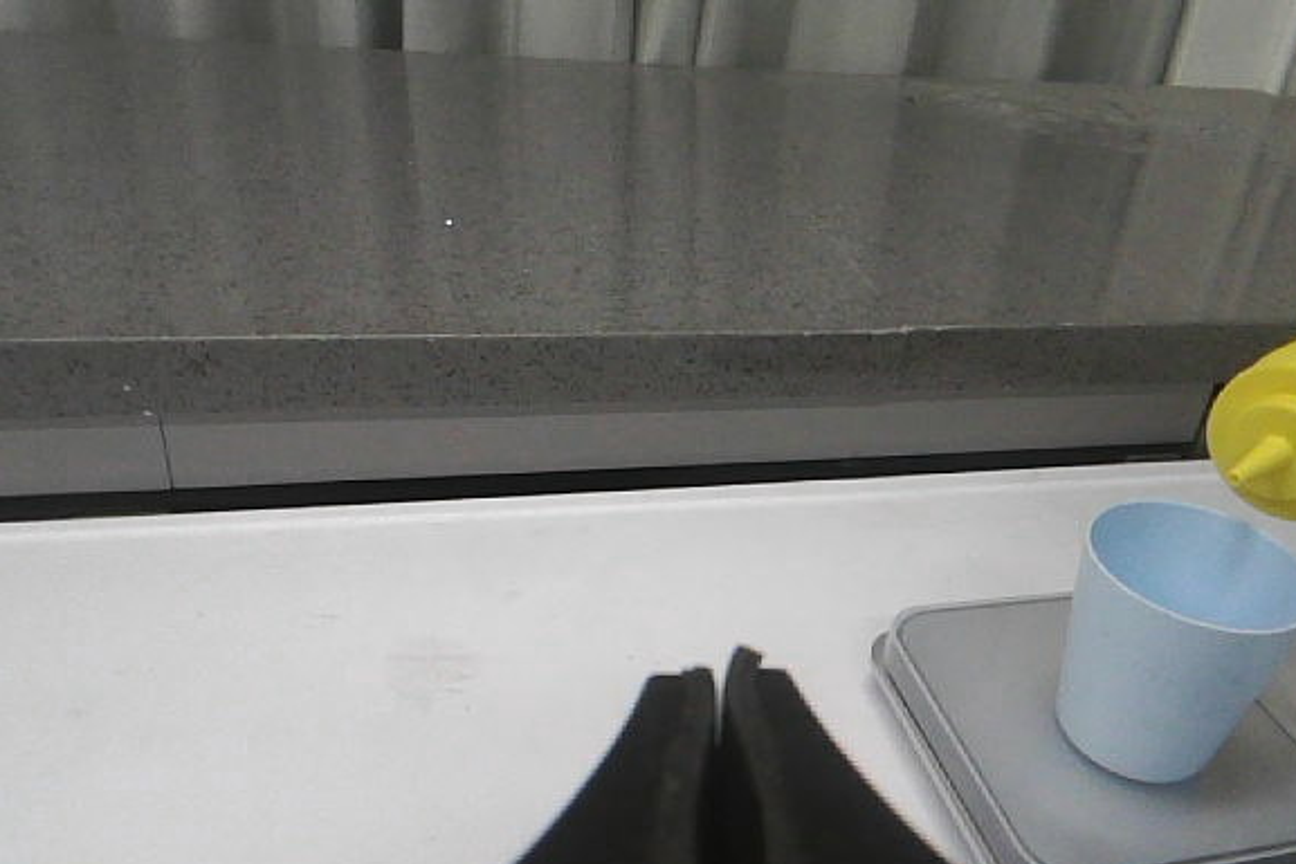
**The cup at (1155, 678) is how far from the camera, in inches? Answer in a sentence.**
The cup at (1155, 678) has a depth from the camera of 15 inches.

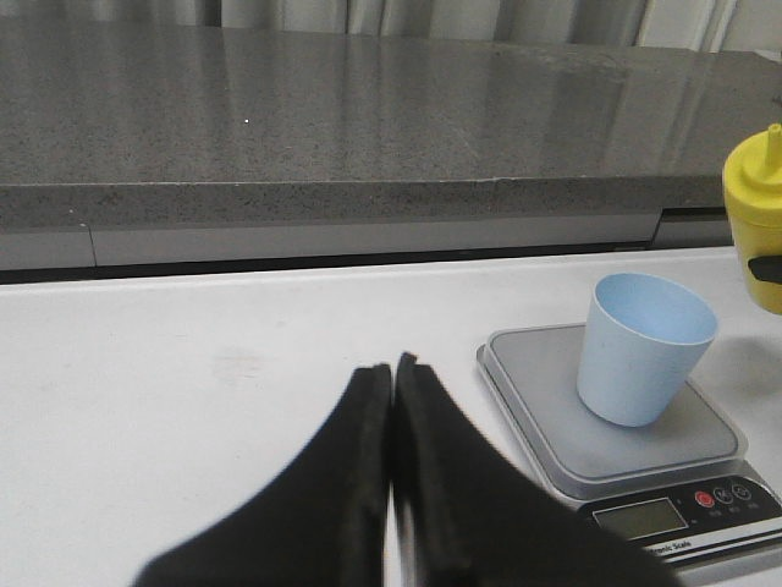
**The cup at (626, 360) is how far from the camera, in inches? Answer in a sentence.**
The cup at (626, 360) has a depth from the camera of 15 inches.

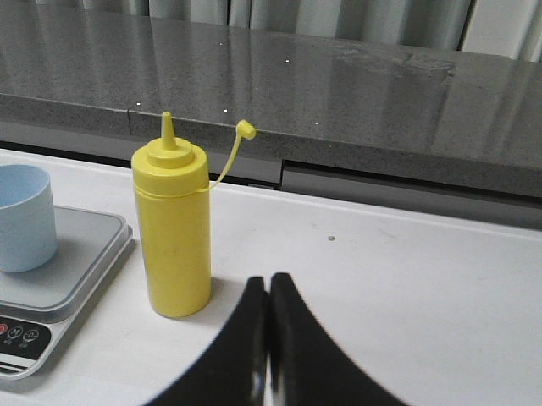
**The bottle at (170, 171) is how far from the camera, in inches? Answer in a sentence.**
The bottle at (170, 171) has a depth from the camera of 13 inches.

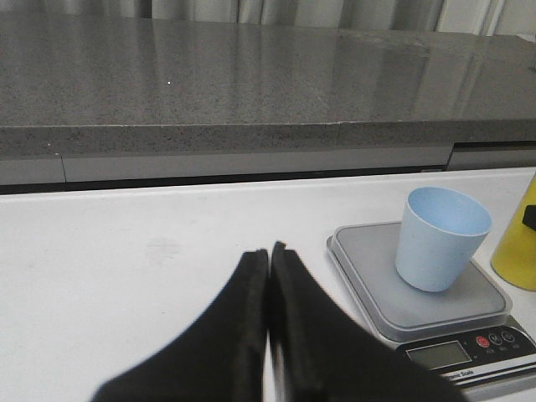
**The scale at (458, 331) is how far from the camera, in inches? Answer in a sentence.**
The scale at (458, 331) has a depth from the camera of 15 inches.

